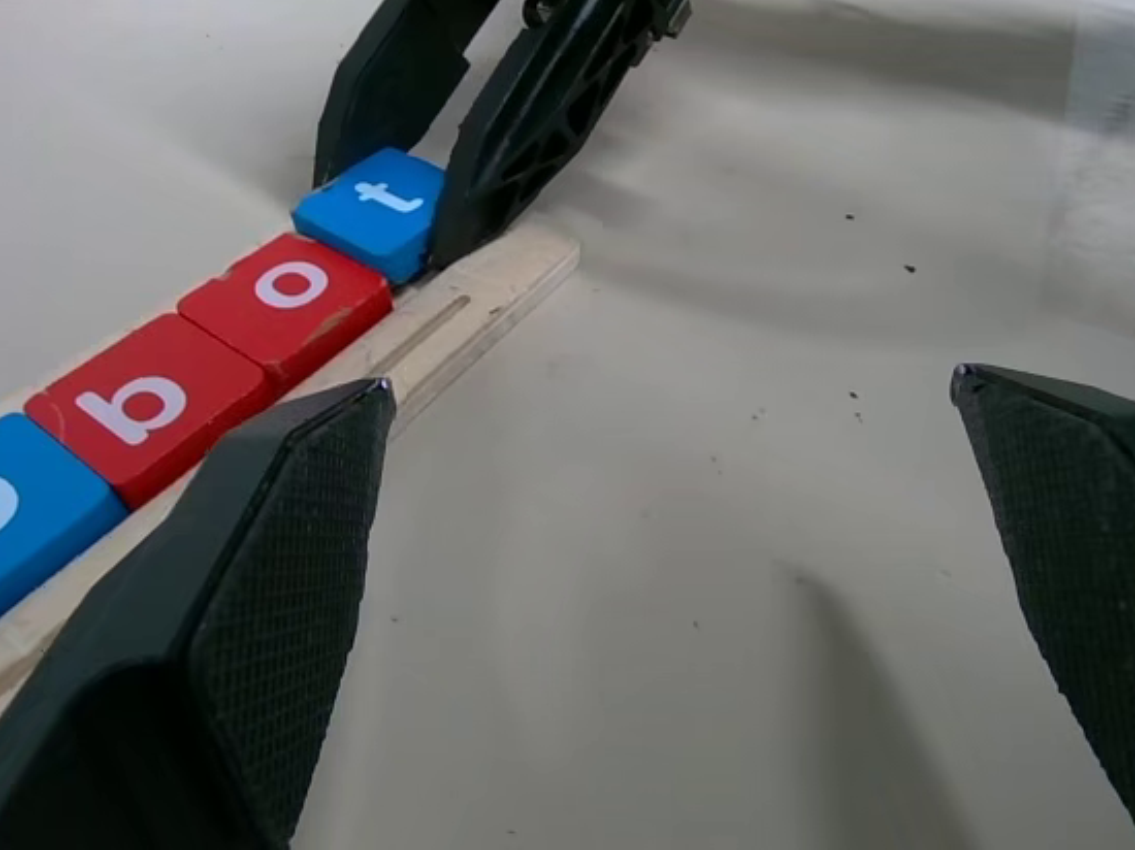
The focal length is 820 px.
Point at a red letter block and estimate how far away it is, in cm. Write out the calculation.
Location: (289, 304)
Endpoints: (232, 348), (345, 258)
Size in pixels = sqrt((345 - 232)^2 + (348 - 258)^2) = 144 px
Real size: about 3.0 cm
Depth = focal length * real size / size in pixels = 820 * 3.0 / 144 = 17.1 cm
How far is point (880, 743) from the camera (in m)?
0.110
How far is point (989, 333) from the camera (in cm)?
17.0
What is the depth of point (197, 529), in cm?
6.6
